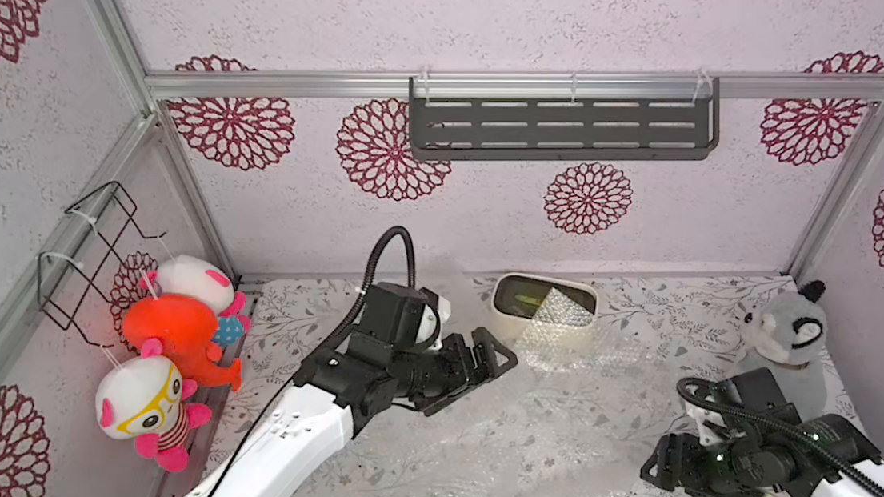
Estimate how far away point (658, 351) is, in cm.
112.0
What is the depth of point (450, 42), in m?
0.92
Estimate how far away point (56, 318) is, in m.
0.71
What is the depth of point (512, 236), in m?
1.22
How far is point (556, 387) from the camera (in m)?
1.07
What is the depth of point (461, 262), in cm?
126.4
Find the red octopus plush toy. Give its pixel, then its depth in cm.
(156, 317), 90.8 cm
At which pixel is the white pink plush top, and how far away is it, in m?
(186, 274), 0.959 m
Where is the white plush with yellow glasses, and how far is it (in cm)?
(143, 398), 80.1 cm
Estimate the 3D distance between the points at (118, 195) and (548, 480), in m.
0.77
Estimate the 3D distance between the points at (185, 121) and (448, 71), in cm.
45.8
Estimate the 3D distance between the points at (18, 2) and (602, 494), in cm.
98.7
